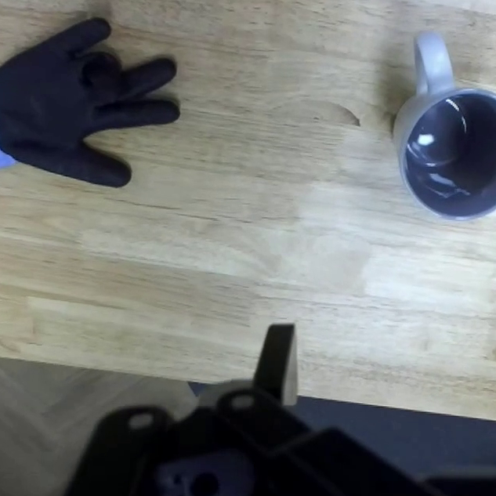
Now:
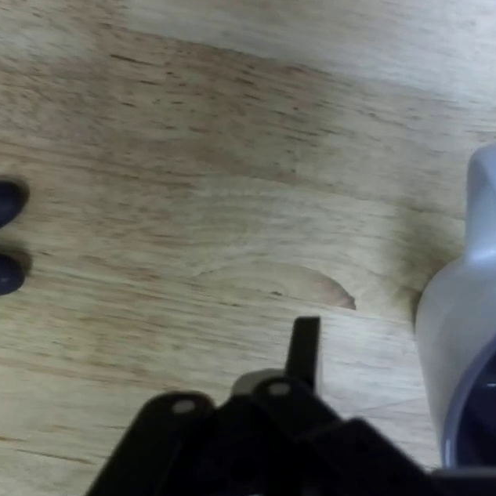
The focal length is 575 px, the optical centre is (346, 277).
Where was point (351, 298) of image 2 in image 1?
[357, 119]
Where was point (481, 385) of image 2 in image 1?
[429, 165]
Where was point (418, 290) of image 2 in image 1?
[394, 114]
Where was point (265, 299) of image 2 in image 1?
[309, 122]
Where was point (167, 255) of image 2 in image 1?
[254, 98]
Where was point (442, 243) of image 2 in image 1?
[406, 86]
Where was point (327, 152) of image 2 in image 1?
[342, 34]
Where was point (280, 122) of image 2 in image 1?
[314, 17]
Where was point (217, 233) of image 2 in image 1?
[282, 84]
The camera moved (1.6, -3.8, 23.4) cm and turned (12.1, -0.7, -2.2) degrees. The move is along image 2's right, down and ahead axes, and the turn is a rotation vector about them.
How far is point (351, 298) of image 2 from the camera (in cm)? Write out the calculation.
Same point in image 1: (357, 119)
Lens distortion: small
Corrected for the turn = (357, 119) rotated by (-12.1, 0.7, 2.2) degrees = (367, 245)
Shift in y = 245 − 298 = -53 px
Pixels from centre = 245 − 277 = -32 px
Depth = (focal length × move down − pixels from centre × move ahead) / shift = (575 × (-3.8) − (-32) × 23.4) / (-53) = (-2185 − (-748.8)) / (-53) = -1436.2 / (-53) = 27.1 cm
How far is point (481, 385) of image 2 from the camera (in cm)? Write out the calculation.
Same point in image 1: (429, 165)
Lens distortion: small
Corrected for the turn = (429, 165) rotated by (-12.1, 0.7, 2.2) degrees = (437, 291)
Shift in y = 291 − 385 = -94 px
Pixels from centre = 291 − 277 = 14 px
Depth = (focal length × move down − pixels from centre × move ahead) / shift = (575 × (-3.8) − 14 × 23.4) / (-94) = (-2185 − 327.6) / (-94) = -2512.6 / (-94) = 26.7 cm
